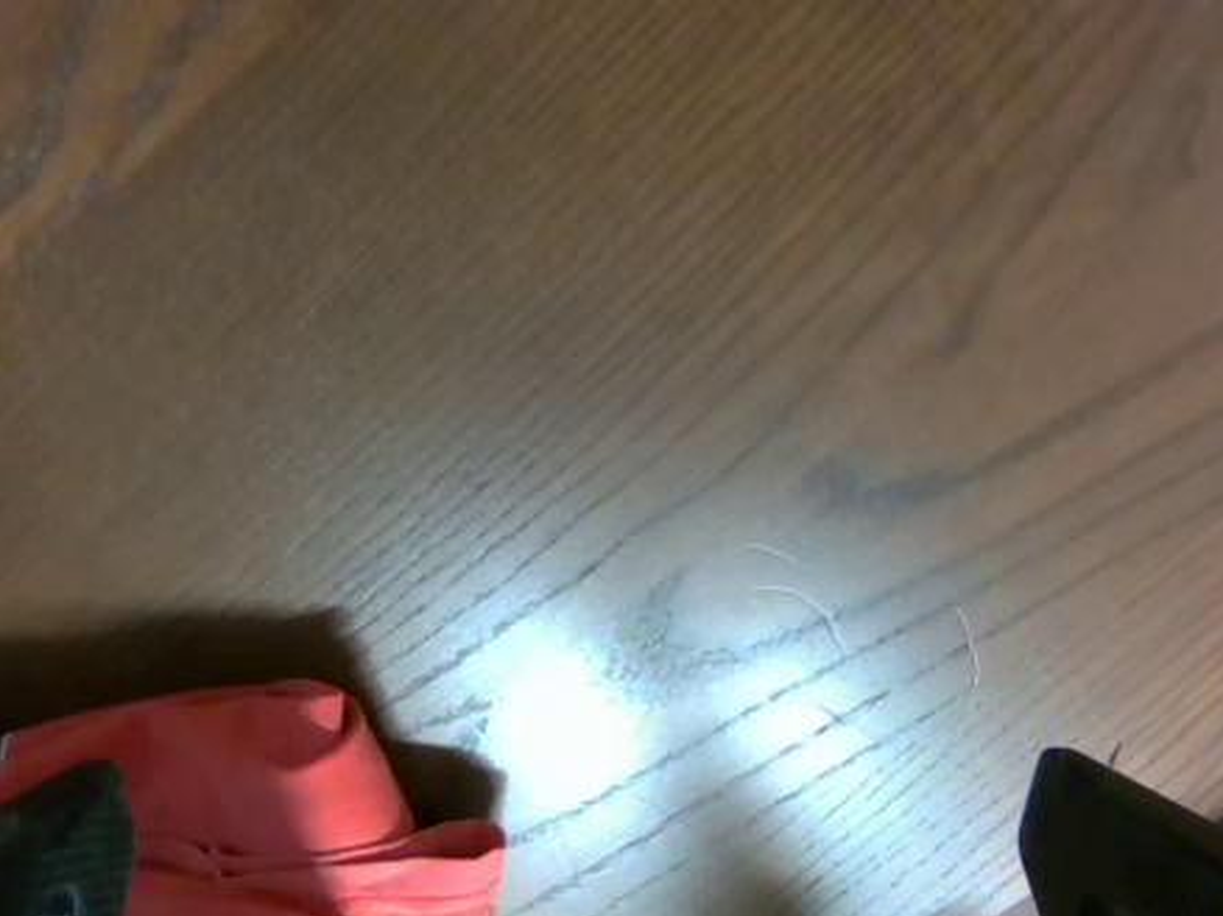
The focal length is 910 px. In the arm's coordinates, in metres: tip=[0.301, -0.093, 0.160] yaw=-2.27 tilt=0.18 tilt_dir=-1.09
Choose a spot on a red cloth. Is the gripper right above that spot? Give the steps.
Red cloth: pixel (308, 903)
Going straight down, the gripper lands at: (532, 465)
Gap right in the image ~ -0.066 m
Gap up in the image ~ -0.122 m
Image right, in the arm's axes = (cos(yaw), sin(yaw)) = (cos(-2.27), sin(-2.27)) = (-0.644, -0.765)
Image up, in the arm's axes = (-sin(yaw), cos(yaw)) = (0.765, -0.644)
Move = gap right * image right + gap up * image up = -0.066 * (-0.644, -0.765) + (-0.122) * (0.765, -0.644) = (-0.051, 0.129) m
Goal = tip + move = (0.301, -0.093) + (-0.051, 0.129) = (0.250, 0.036) m
Length of the move = sqrt((-0.051)**2 + 0.129**2) = 0.139 m
Lined up (within 0.02 m)? 0.139 >= 0.02, so no
